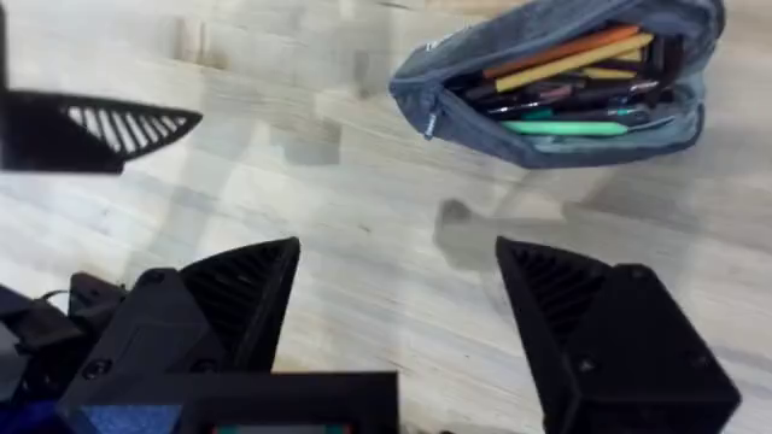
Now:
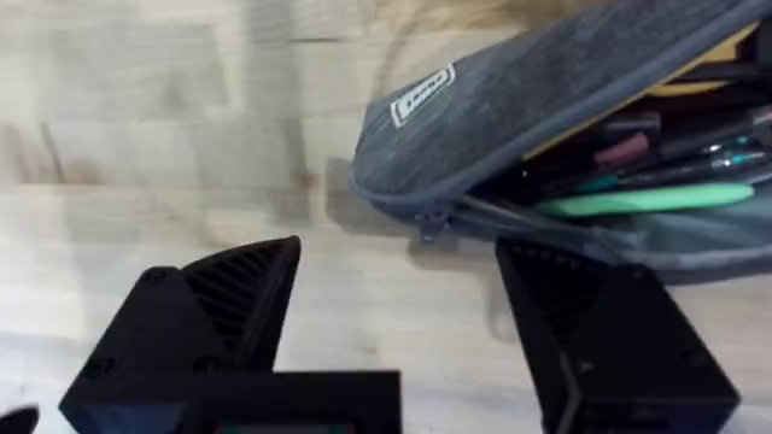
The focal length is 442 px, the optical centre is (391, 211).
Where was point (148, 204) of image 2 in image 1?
[251, 90]
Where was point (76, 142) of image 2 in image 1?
[220, 38]
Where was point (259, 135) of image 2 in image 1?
[340, 58]
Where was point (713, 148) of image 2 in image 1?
[609, 100]
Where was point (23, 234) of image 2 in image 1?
[157, 94]
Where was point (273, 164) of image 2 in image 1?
[342, 79]
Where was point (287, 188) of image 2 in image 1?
[347, 97]
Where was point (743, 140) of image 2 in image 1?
[628, 104]
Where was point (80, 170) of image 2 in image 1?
[214, 57]
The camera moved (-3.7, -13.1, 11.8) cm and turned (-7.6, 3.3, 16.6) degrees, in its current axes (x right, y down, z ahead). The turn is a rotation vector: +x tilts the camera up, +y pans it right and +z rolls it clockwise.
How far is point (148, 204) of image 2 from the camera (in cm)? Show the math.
In image 1: (251, 90)
Lens distortion: small
Corrected for the turn = (251, 90) rotated by (7.6, -3.3, -16.6) degrees = (177, 74)
Parallax in y = 74 - 204 = -130 px
Pixels from centre = 74 - 211 = -137 px
Depth = (focal length * move down - pixels from centre * move ahead) / parallax = (442 * (-13.1) - (-137) * 11.8) / (-130) = (-5790.2 - (-1616.6)) / (-130) = -4173.6 / (-130) = 32.1 cm
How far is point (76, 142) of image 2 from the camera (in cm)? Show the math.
In image 1: (220, 38)
Lens distortion: small
Corrected for the turn = (220, 38) rotated by (7.6, -3.3, -16.6) degrees = (124, 28)
Parallax in y = 28 - 142 = -114 px
Pixels from centre = 28 - 211 = -183 px
Depth = (focal length * move down - pixels from centre * move ahead) / parallax = (442 * (-13.1) - (-183) * 11.8) / (-114) = (-5790.2 - (-2159.4)) / (-114) = -3630.8 / (-114) = 31.8 cm
